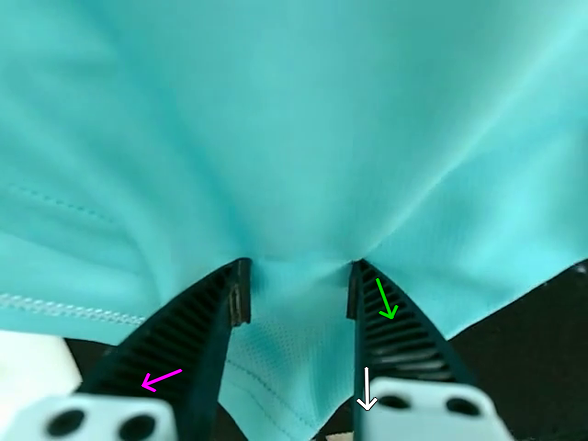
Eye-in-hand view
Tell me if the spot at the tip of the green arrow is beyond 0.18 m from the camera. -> nope
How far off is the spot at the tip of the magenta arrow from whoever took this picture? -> 0.082 m
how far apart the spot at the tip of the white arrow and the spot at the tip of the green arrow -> 0.029 m
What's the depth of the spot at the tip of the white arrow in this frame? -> 0.075 m
